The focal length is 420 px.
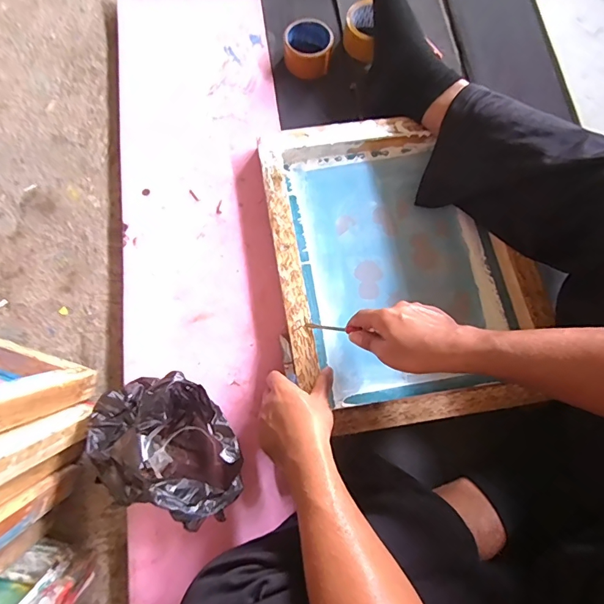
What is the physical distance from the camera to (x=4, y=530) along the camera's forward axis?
16.94 inches

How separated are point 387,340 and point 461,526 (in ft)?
0.753

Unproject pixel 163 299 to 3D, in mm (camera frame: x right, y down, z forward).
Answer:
(-202, -3, 609)

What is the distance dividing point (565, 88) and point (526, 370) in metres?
0.599

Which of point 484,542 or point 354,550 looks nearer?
point 354,550

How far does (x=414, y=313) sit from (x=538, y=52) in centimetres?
61.2

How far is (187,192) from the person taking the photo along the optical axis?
0.669 meters

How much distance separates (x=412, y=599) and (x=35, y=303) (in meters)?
0.615

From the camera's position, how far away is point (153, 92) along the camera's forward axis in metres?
0.721

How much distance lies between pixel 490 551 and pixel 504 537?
23 mm

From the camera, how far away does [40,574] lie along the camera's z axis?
49.4 cm

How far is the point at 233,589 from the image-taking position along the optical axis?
39.5 centimetres

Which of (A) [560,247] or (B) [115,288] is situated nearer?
(A) [560,247]

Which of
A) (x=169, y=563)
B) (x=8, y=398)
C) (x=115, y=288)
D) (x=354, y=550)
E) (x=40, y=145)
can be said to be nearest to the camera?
(x=354, y=550)

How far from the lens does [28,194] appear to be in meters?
0.679

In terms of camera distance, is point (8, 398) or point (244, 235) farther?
point (244, 235)

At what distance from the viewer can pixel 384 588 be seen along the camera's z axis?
35.1 centimetres

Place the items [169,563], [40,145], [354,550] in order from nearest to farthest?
[354,550] → [169,563] → [40,145]

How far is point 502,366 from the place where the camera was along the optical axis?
41.6cm

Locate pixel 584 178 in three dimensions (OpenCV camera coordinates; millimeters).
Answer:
(327, -143, 482)

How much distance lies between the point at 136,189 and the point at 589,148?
62.6cm

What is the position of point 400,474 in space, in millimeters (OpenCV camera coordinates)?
(125, 219, 530)

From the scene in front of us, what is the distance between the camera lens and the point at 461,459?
527 mm
